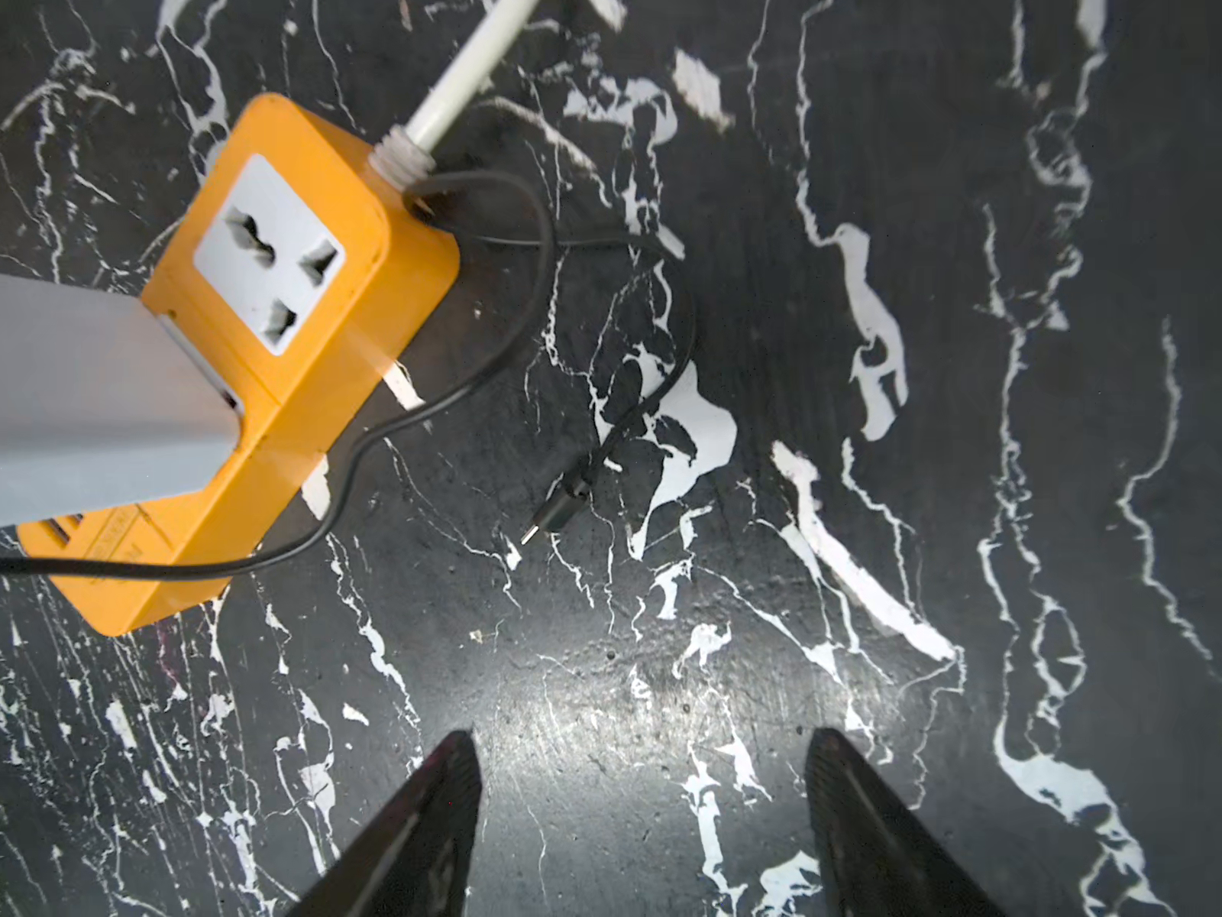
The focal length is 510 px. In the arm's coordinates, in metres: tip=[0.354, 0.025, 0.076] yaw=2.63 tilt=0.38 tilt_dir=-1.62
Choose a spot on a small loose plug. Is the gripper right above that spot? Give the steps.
Small loose plug: pixel (557, 513)
Going straight down, the gripper lands at: (685, 616)
Error right in the picture ≈ -0.039 m
Error up in the picture ≈ 0.029 m
Picture right, in the arm's axes = (cos(yaw), sin(yaw)) = (cos(2.63), sin(2.63)) = (-0.872, 0.490)
Picture up, in the arm's axes = (-sin(yaw), cos(yaw)) = (-0.490, -0.872)
Move = error right × picture right + error up × picture up = -0.039 × (-0.872, 0.490) + 0.029 × (-0.490, -0.872) = (0.020, -0.044) m
Goal = tip + move = (0.354, 0.025) + (0.020, -0.044) = (0.374, -0.019) m
Distance to move = √(0.020² + (-0.044)²) = 0.048 m
Lined up (within 0.02 m)? 0.048 ≥ 0.02, so no
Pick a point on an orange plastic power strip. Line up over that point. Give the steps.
Orange plastic power strip: pixel (292, 380)
Going straight down, the gripper lands at: (685, 616)
Error right in the picture ≈ -0.104 m
Error up in the picture ≈ 0.065 m
Picture right, in the arm's axes = (cos(yaw), sin(yaw)) = (cos(2.63), sin(2.63)) = (-0.872, 0.490)
Picture up, in the arm's axes = (-sin(yaw), cos(yaw)) = (-0.490, -0.872)
Move = error right × picture right + error up × picture up = -0.104 × (-0.872, 0.490) + 0.065 × (-0.490, -0.872) = (0.059, -0.108) m
Goal = tip + move = (0.354, 0.025) + (0.059, -0.108) = (0.413, -0.083) m
Distance to move = √(0.059² + (-0.108)²) = 0.123 m
Lined up to begin with (within 0.02 m)? 0.123 ≥ 0.02, so no
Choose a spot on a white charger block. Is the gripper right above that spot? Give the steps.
White charger block: pixel (53, 380)
Going straight down, the gripper lands at: (685, 616)
Error right in the picture ≈ -0.126 m
Error up in the picture ≈ 0.065 m
Picture right, in the arm's axes = (cos(yaw), sin(yaw)) = (cos(2.63), sin(2.63)) = (-0.872, 0.490)
Picture up, in the arm's axes = (-sin(yaw), cos(yaw)) = (-0.490, -0.872)
Move = error right × picture right + error up × picture up = -0.126 × (-0.872, 0.490) + 0.065 × (-0.490, -0.872) = (0.078, -0.118) m
Goal = tip + move = (0.354, 0.025) + (0.078, -0.118) = (0.432, -0.093) m
Distance to move = √(0.078² + (-0.118)²) = 0.141 m
Lined up (within 0.02 m)? 0.141 ≥ 0.02, so no
